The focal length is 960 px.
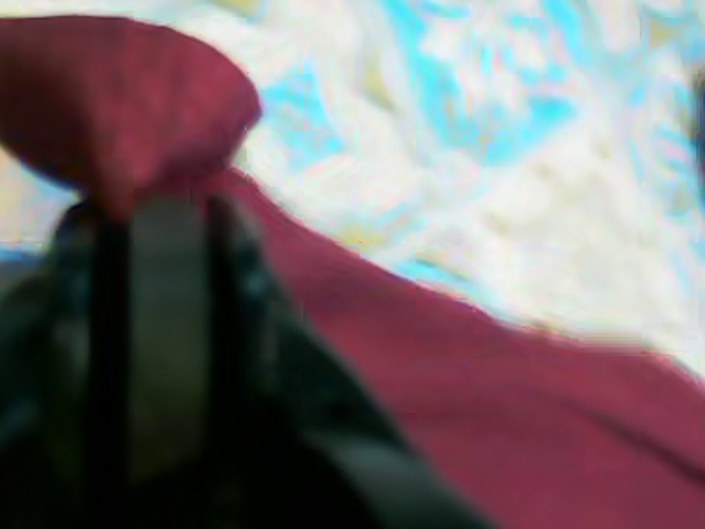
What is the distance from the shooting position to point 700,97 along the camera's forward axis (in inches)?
15.52

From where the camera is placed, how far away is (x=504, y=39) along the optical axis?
1.049ft

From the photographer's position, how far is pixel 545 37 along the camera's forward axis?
334 millimetres

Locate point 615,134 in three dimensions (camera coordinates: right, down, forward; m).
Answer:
(0.085, -0.043, 0.352)

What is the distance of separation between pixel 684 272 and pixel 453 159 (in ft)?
0.378

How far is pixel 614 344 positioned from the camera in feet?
1.062

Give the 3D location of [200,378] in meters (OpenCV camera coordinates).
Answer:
(-0.015, 0.011, 0.094)

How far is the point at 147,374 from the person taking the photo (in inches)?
3.65

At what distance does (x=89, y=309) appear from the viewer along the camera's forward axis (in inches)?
3.72

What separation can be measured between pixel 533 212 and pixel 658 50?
0.104 metres

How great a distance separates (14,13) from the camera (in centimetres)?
20.4

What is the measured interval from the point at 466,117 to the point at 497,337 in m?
0.068

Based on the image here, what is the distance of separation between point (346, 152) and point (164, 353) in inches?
6.91

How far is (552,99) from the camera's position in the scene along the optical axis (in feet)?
1.086

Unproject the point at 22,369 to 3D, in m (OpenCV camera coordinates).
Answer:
(-0.032, 0.010, 0.087)

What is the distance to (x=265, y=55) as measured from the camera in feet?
0.822
